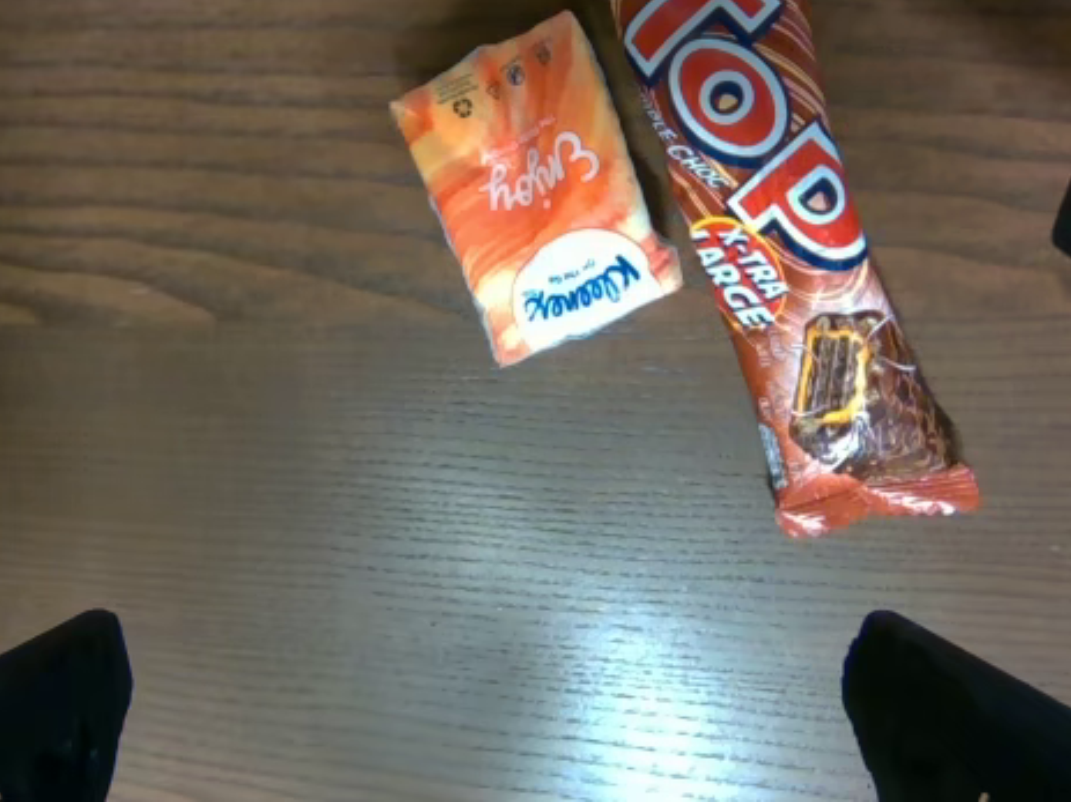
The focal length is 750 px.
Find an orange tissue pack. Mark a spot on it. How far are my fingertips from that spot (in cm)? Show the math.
Where the fingertips would meet: at (475, 653), depth ≈ 9.5 cm
Orange tissue pack: at (512, 132), depth ≈ 18.6 cm
Forward = object depth - fingertip depth = 18.6 - 9.5 = 9.1 cm
Right of the fingertips ≈ 0.8 cm
Down from the fingertips ≈ -9.7 cm
Distance = √(forward² + right² + down²) = √(9.1² + 0.8² + (-9.7)²) = 13.3 cm
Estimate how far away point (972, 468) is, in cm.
21.1
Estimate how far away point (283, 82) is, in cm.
21.6
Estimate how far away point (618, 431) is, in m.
0.223
